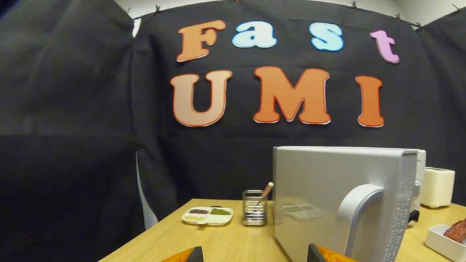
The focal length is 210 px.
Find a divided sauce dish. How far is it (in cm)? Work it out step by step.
Location: (207, 215)
Edges: (182, 216), (233, 216)
Size in pixels = 233 - 182 = 51 px
Physical size: about 16.5 cm
Depth = focal length * physical size / size in pixels = 210 * 16.5 / 51 = 67.9 cm
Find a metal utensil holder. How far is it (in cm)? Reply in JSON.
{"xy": [255, 210], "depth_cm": 64.1}
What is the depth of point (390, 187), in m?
0.15
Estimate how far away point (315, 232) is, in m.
0.28
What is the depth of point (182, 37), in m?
0.93
